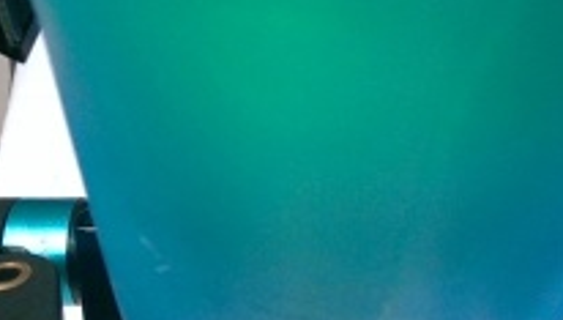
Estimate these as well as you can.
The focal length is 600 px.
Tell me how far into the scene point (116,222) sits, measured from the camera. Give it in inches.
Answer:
2.5 in.
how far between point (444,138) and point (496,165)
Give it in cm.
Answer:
0.6 cm.
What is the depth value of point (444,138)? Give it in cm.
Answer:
4.8 cm.
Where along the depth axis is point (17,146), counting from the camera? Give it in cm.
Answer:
25.6 cm.
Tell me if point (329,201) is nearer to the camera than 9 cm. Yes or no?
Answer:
Yes.
